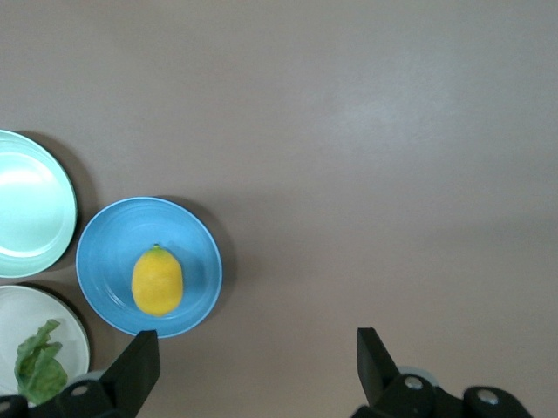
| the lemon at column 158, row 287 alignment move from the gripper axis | Left by 5.5 in, down by 2.6 in. |
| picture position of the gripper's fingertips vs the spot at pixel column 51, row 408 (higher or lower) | Higher. |
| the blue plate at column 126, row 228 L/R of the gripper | Left. |
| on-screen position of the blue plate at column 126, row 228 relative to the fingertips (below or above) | Above. |
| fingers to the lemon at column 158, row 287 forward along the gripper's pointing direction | 9.7 in. |
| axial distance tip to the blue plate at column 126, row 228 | 11.8 in. |
